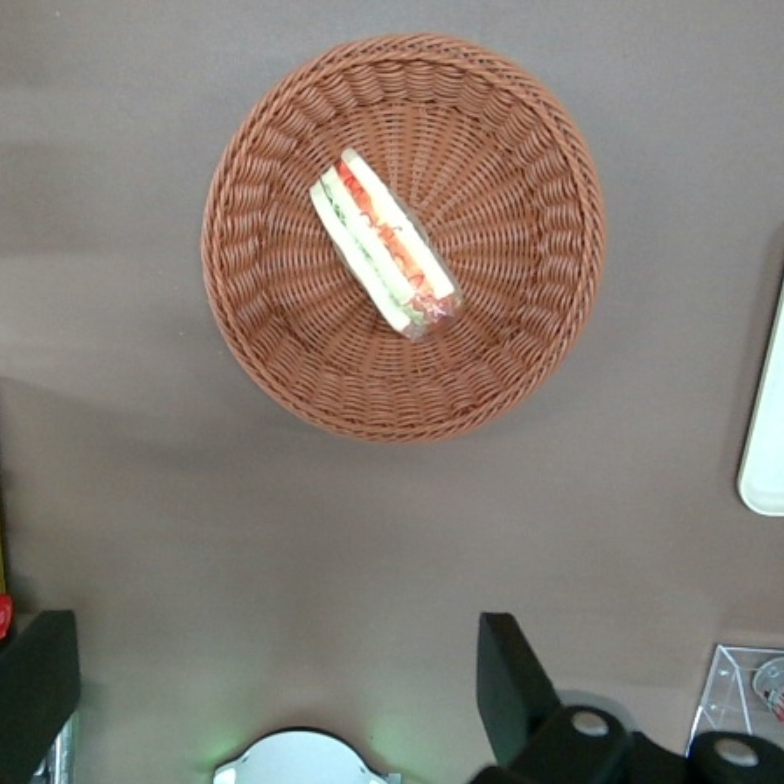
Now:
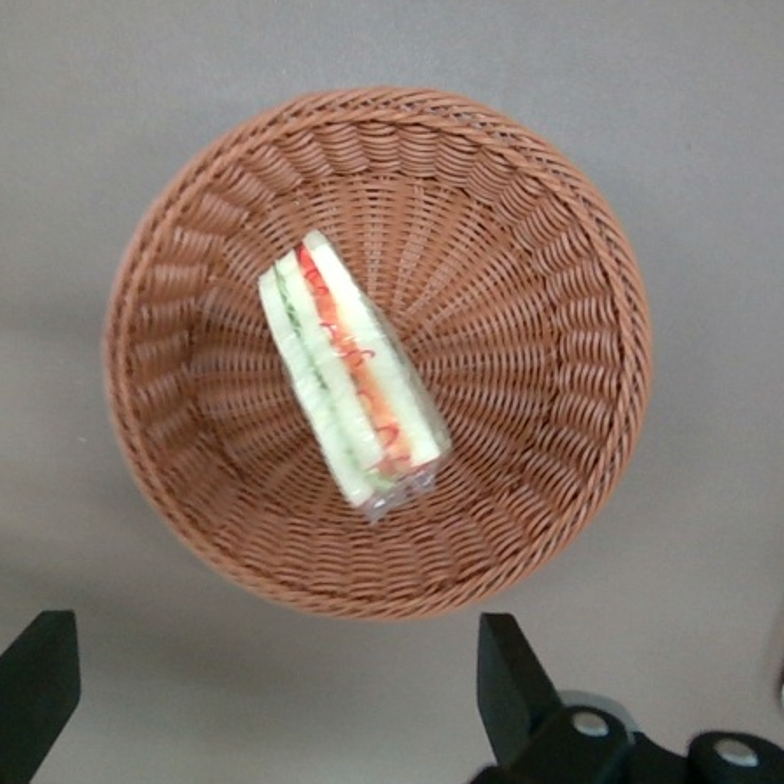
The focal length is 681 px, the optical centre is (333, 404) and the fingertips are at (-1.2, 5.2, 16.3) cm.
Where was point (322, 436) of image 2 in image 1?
[371, 289]
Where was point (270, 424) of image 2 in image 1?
[325, 303]
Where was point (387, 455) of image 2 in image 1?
[418, 293]
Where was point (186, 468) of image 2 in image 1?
[267, 341]
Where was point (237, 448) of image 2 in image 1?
[301, 326]
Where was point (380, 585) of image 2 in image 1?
[419, 416]
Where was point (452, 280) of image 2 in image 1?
[453, 177]
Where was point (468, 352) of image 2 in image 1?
[469, 232]
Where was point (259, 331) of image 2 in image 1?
[312, 232]
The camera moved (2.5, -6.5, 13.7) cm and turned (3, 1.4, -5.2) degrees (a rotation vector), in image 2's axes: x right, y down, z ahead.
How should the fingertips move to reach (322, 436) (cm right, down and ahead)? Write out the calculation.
In image 1: (371, 289)
Lens distortion: small
Corrected for the turn = (371, 289) rotated by (-3, -1.4, 5.2) degrees = (363, 329)
Disparity in y = 329 - 436 = -107 px
Pixels from centre = 329 - 404 = -75 px
Depth = (focal length · move down - pixels from centre · move ahead) / disparity = (681 · (-6.5) - (-75) · 13.7) / (-107) = (-4426.5 - (-1027.5)) / (-107) = -3399 / (-107) = 31.8 cm
Right of the camera = (x - centre x) · depth / focal length = (322 - 333) · 31.8 / 681 = -0.5 cm
Down from the camera = (y - centre y) · depth / focal length = (436 - 404) · 31.8 / 681 = 1.5 cm
From the fingertips = (right, down, depth) - fingertips = (-0.5, 1.5, 31.8) - (-1.2, 5.2, 16.3) = (0.7, -3.7, 15.5) cm
Between the fingers? no
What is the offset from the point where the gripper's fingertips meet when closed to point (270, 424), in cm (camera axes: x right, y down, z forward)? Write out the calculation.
In image 1: (325, 303)
Lens distortion: small
Corrected for the turn = (325, 303) rotated by (-3, -1.4, 5.2) degrees = (316, 338)
Disparity in y = 338 - 424 = -86 px
Pixels from centre = 338 - 404 = -66 px
Depth = (focal length · move down - pixels from centre · move ahead) / disparity = (681 · (-6.5) - (-66) · 13.7) / (-86) = (-4426.5 - (-904.2)) / (-86) = -3522.3 / (-86) = 41.0 cm
Right of the camera = (x - centre x) · depth / focal length = (270 - 333) · 41.0 / 681 = -3.8 cm
Down from the camera = (y - centre y) · depth / focal length = (424 - 404) · 41.0 / 681 = 1.2 cm
From the fingertips = (right, down, depth) - fingertips = (-3.8, 1.2, 41.0) - (-1.2, 5.2, 16.3) = (-2.6, -4.0, 24.7) cm
Between the fingers? no
